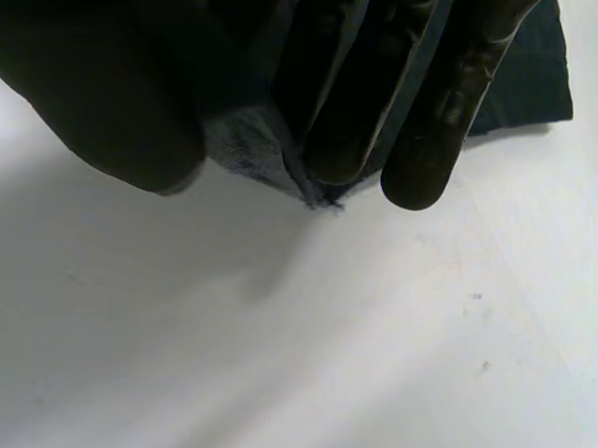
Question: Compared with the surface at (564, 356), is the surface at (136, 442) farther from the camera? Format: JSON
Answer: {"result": false}

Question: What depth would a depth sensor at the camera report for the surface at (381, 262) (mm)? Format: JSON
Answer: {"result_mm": 231}

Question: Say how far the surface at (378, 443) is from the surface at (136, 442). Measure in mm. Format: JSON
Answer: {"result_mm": 99}

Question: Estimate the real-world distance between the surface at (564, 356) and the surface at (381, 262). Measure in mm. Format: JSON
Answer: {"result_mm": 128}

